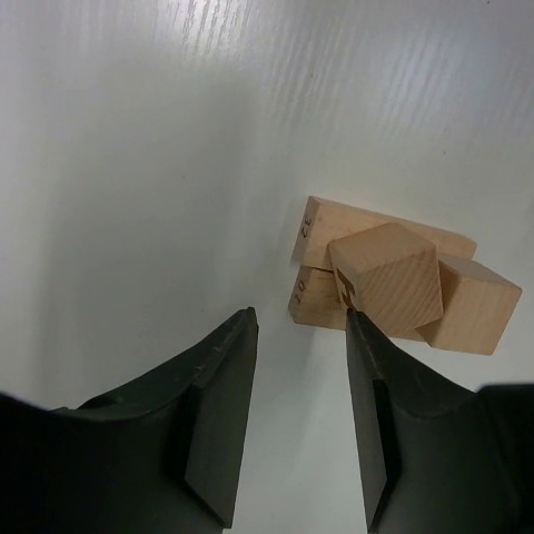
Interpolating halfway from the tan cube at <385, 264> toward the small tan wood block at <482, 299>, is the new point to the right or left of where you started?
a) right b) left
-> a
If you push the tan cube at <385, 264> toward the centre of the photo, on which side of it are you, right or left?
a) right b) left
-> a
